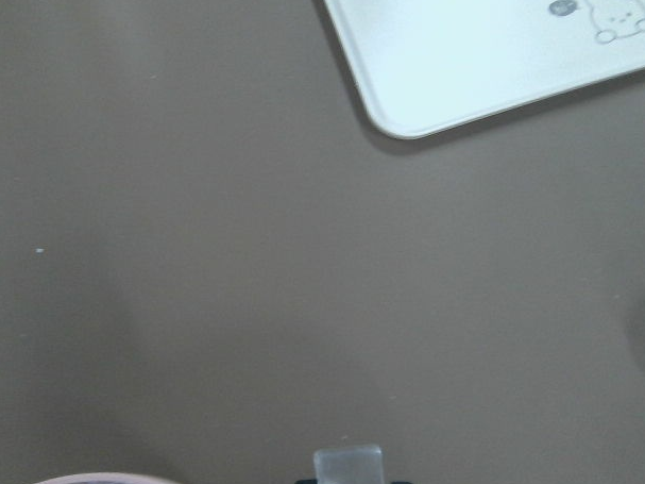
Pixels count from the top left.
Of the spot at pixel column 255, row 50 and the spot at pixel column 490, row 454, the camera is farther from the spot at pixel column 255, row 50.
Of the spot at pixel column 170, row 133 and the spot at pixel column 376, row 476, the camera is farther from the spot at pixel column 170, row 133.
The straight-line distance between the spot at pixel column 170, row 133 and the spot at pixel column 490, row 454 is 32.9cm.
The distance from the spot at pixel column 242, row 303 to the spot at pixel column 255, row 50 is 20.7cm.
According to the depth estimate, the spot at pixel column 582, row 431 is 34.7cm from the camera.
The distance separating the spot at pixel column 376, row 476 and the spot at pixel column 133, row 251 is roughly 25.4cm.
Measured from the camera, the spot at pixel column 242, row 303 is 35.1cm away.
